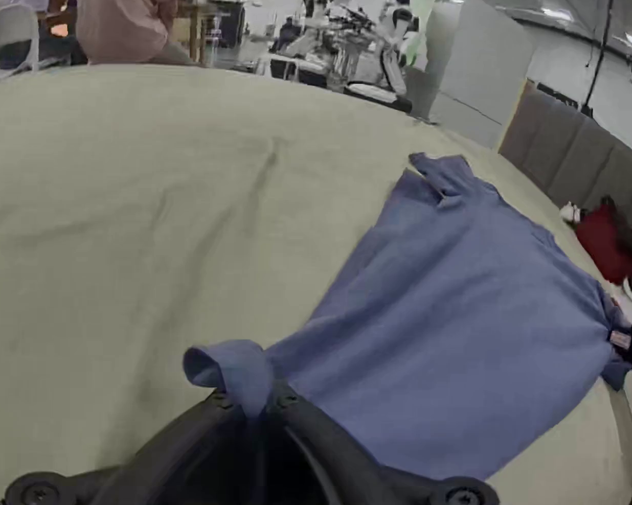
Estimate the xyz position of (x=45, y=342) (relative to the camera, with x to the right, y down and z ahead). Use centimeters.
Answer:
(-12.7, 4.4, 9.3)

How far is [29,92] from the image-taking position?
352 mm

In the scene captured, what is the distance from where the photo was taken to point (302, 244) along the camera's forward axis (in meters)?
0.211

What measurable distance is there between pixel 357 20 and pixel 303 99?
97.71 inches

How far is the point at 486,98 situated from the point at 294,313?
11.805ft

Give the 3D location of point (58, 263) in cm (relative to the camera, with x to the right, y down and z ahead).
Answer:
(-15.1, 0.6, 12.5)

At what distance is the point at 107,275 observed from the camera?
0.135m

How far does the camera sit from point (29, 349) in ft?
0.281

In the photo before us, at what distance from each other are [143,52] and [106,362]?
1.358m

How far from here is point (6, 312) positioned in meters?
0.090

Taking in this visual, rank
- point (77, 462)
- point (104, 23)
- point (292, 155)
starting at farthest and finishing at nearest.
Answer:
point (104, 23)
point (292, 155)
point (77, 462)

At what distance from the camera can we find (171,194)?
0.207 m

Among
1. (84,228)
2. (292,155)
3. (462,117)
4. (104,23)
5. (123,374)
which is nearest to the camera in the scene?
(123,374)

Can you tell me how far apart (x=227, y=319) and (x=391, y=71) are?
10.427 ft

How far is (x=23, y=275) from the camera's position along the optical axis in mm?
109

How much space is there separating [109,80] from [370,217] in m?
0.642

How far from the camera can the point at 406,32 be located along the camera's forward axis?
88.74 inches

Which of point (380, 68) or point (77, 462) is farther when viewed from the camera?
point (380, 68)

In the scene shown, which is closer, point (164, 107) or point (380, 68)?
point (164, 107)

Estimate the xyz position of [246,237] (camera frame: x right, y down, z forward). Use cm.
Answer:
(-4.7, -1.1, 19.6)

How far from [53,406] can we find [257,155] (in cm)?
29.0

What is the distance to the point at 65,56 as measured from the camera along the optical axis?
88.5 centimetres
